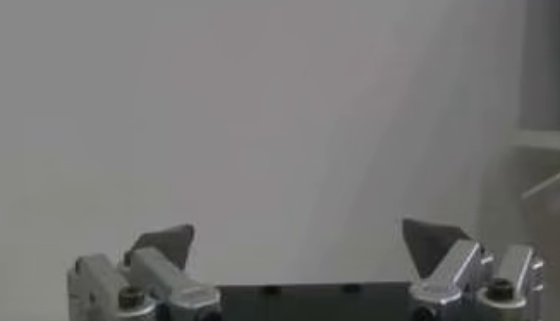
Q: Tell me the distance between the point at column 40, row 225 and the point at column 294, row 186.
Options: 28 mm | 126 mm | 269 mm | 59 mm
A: 269 mm
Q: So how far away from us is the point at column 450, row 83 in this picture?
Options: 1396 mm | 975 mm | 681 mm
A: 681 mm
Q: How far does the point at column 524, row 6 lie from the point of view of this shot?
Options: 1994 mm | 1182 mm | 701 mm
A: 701 mm
